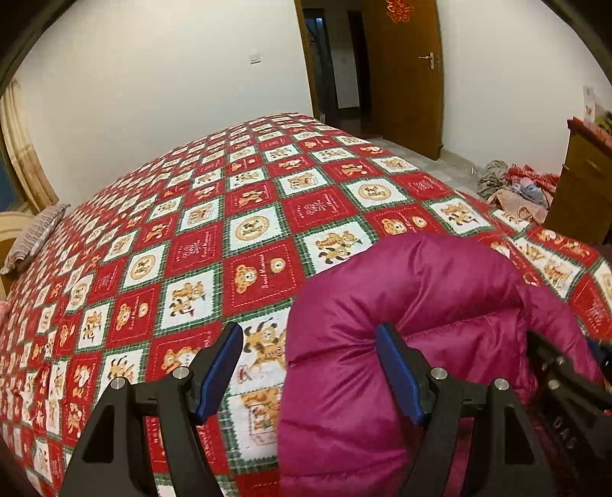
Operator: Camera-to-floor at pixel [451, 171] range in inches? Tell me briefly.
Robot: 62.2 inches or so.
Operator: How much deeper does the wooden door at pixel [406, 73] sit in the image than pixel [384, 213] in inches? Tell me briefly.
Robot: The gap is 46.0 inches.
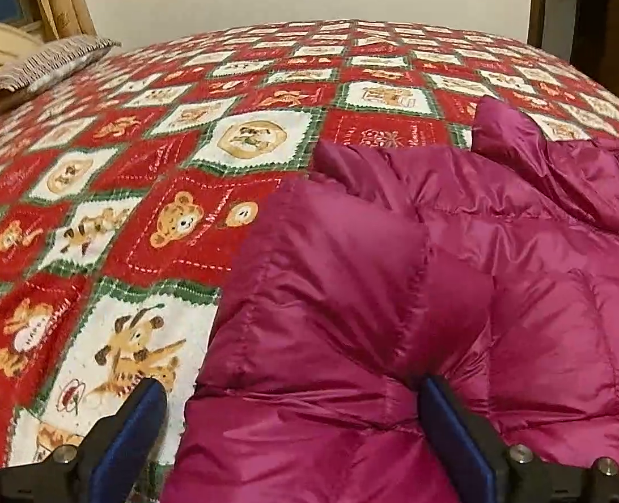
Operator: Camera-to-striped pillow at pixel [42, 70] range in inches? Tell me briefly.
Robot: 29.5 inches or so.
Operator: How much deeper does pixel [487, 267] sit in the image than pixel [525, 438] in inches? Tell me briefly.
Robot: The gap is 1.5 inches.
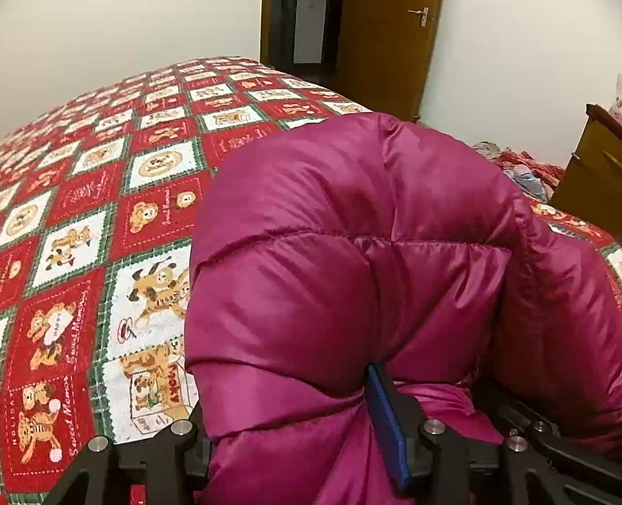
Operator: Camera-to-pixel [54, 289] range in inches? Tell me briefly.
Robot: 6.3 inches or so.
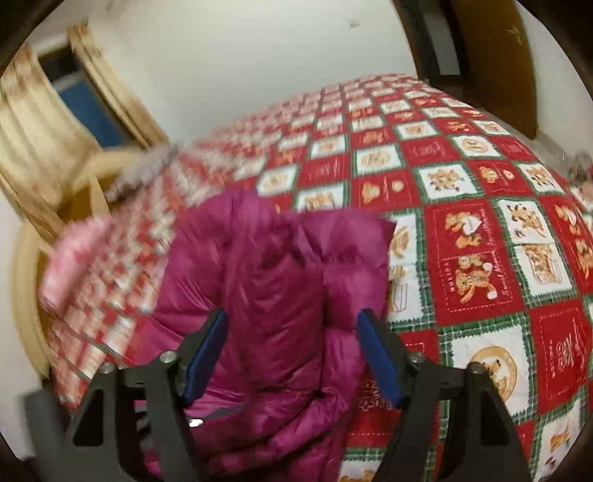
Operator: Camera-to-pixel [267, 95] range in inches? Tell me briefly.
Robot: 54.5 inches or so.
